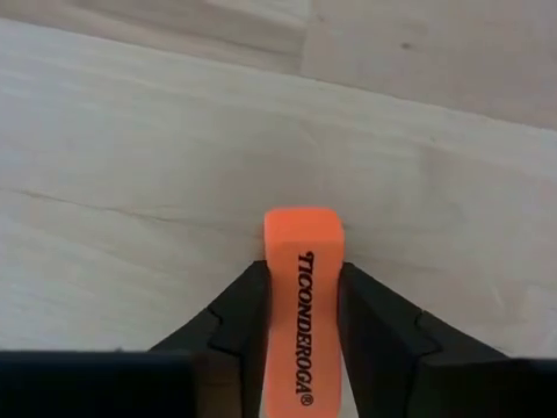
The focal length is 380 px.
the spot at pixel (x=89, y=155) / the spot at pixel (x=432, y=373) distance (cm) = 9.7
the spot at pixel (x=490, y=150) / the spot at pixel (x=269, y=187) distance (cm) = 6.5
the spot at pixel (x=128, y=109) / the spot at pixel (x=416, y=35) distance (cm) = 8.2
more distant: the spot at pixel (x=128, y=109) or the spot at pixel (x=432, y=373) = spot at pixel (x=128, y=109)
